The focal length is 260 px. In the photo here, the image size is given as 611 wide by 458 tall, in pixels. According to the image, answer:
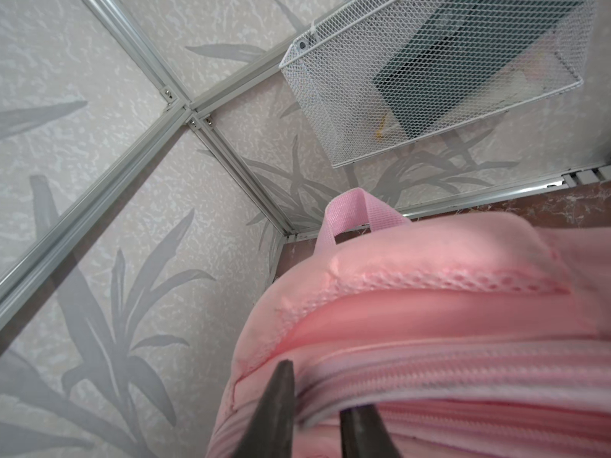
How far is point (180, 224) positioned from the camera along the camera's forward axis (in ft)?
1.699

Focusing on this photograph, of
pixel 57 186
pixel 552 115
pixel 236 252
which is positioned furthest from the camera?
pixel 236 252

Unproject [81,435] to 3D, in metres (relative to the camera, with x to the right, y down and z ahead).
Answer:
(-0.289, 0.251, 0.346)

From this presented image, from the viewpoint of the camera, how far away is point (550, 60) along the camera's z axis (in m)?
0.298

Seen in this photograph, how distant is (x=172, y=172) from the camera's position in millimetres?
521

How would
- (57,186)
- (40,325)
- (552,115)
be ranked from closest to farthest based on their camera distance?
(40,325), (57,186), (552,115)

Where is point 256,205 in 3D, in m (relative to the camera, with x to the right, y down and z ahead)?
(-0.132, -0.060, 0.713)

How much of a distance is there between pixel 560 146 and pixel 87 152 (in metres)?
0.818

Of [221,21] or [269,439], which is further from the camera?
[221,21]

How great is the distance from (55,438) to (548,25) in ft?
2.427

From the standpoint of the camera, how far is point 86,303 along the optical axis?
1.229 feet

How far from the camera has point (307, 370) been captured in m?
0.086

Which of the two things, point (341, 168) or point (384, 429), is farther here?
point (341, 168)

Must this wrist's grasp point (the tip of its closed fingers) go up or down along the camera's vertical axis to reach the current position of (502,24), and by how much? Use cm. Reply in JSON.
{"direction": "up", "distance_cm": 27.4}

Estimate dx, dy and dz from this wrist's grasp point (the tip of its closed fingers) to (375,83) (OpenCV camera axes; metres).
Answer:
(0.105, -0.262, 0.299)

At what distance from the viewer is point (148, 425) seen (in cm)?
41.0

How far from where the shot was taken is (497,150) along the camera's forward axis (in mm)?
494

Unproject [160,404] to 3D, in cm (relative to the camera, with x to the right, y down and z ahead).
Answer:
(-23.5, 26.9, 43.1)

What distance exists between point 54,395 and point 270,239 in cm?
48.7

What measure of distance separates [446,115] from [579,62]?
149 millimetres

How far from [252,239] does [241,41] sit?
1.323ft

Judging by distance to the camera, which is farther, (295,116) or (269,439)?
(295,116)

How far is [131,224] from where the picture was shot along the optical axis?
0.441 m

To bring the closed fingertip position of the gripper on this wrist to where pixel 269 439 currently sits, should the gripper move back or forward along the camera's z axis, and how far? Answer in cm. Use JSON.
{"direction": "back", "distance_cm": 3.4}

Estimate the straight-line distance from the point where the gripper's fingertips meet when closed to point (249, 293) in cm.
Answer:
56.9

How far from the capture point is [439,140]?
508 millimetres

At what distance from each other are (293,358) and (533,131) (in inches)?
23.51
